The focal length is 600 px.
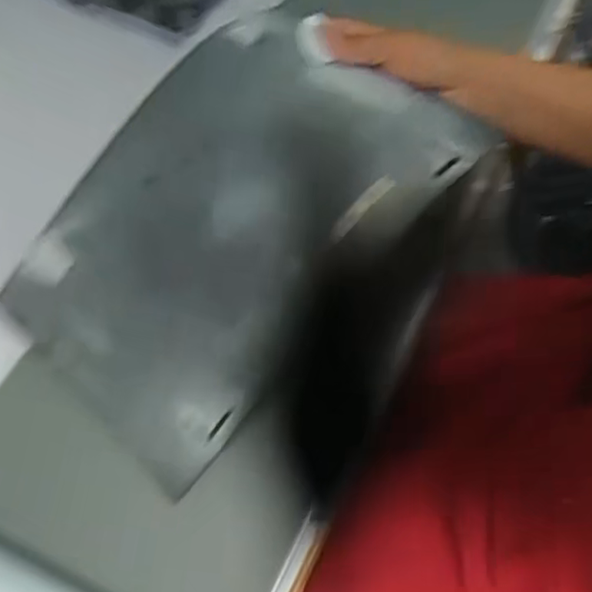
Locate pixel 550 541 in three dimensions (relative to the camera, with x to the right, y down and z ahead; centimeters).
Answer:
(18.3, 17.7, 40.5)

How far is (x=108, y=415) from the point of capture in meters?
0.439

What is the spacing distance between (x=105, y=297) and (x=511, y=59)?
0.347 m

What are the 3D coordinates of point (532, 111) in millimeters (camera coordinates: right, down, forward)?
(173, -134, 435)

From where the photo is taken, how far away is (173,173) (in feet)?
1.461

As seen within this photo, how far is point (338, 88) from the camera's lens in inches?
17.53

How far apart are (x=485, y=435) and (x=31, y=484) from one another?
324 millimetres

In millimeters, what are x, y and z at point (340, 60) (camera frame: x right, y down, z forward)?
(34, -173, 455)

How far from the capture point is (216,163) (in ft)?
1.464

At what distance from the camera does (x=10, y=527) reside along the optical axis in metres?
0.420

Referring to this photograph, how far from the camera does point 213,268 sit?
0.434m

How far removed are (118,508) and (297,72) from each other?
340mm

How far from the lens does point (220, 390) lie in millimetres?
406

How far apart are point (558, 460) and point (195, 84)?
0.378 m

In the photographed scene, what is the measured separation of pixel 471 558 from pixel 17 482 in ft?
1.070

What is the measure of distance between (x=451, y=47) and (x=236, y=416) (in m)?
0.308

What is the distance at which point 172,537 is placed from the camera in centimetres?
43.4

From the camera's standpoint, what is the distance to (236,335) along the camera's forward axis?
41.6 centimetres

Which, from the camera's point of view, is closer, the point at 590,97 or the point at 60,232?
the point at 590,97

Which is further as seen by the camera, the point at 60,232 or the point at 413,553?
the point at 60,232
